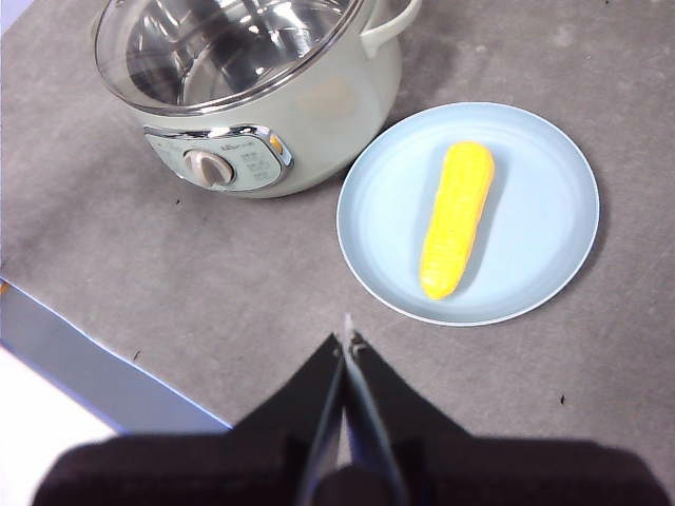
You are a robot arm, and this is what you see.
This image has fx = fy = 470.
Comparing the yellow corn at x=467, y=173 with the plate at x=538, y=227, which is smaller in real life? yellow corn
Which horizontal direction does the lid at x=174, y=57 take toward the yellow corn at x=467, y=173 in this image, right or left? right
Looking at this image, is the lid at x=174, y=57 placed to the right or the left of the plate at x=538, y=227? left
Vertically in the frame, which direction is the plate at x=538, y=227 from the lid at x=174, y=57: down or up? down
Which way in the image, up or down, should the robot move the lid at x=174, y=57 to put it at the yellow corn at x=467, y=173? down
